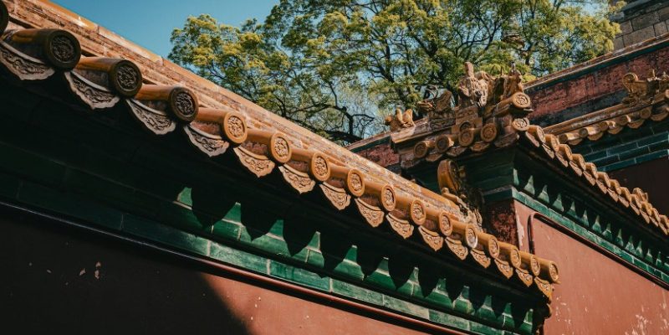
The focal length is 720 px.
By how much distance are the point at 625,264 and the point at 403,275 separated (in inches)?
160

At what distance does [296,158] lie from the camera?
3.73 meters

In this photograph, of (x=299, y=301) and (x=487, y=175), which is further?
(x=487, y=175)

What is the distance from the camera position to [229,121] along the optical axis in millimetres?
3242

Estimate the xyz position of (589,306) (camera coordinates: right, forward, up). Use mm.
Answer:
(2340, 6652, -1272)

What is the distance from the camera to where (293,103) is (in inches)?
818

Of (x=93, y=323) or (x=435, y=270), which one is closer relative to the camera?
(x=93, y=323)

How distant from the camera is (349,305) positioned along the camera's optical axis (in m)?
4.27

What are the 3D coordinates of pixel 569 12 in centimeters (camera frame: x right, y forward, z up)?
(673, 2078, 443)

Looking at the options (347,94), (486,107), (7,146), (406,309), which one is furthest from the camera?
(347,94)

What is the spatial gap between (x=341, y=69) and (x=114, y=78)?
56.4ft

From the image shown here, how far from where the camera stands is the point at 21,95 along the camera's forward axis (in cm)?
275

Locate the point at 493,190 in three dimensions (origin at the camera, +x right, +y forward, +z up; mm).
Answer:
(1368, 6215, -197)

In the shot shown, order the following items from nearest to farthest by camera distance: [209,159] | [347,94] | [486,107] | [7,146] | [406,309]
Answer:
1. [7,146]
2. [209,159]
3. [406,309]
4. [486,107]
5. [347,94]

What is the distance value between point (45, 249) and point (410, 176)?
14.7 ft

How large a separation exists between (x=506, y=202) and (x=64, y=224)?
162 inches

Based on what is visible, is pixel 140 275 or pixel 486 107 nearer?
pixel 140 275

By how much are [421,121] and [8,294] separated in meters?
5.92

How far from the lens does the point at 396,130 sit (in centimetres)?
730

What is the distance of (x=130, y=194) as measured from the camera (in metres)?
3.23

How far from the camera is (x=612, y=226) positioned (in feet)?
25.1

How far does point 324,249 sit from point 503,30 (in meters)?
17.1

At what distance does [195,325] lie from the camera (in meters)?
3.36
